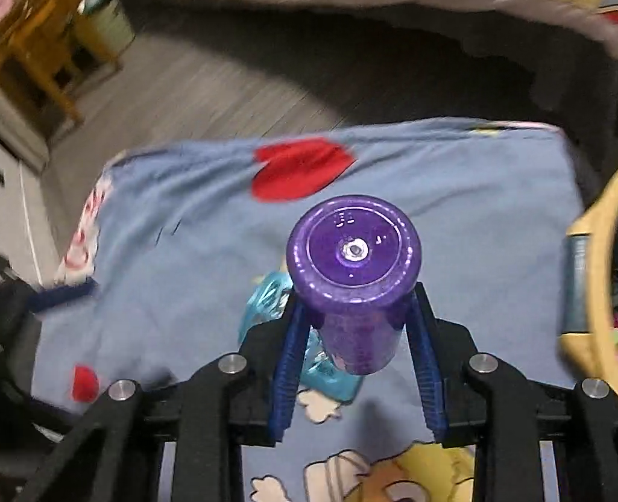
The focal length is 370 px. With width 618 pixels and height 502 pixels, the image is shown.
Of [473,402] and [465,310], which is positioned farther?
[465,310]

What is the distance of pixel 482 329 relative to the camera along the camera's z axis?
213mm

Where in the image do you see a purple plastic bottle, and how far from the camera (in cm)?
(354,270), 9.3 cm

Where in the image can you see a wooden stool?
(38, 53)

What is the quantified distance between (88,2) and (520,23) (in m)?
1.530

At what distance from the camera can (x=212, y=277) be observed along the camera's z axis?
0.306 metres

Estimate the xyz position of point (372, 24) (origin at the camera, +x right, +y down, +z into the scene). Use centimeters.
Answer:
(13.8, -53.4, 75.1)

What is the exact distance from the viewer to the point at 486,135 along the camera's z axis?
26.6 centimetres

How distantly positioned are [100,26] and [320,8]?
1088 mm

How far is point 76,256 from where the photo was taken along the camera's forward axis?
36.8 cm

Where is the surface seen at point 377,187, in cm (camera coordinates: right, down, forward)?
(5.3, -4.9, 28.3)

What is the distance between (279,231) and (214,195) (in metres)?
0.079

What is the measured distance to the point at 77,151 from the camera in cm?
98.4

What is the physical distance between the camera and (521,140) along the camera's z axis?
254 mm

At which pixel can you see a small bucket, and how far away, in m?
[107,17], 1.107 m

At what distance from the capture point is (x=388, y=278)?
0.089 metres

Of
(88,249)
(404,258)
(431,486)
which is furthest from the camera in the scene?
(88,249)

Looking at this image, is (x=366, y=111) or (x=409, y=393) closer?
(x=409, y=393)

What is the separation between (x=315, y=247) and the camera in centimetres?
9.6

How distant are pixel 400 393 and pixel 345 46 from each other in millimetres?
767
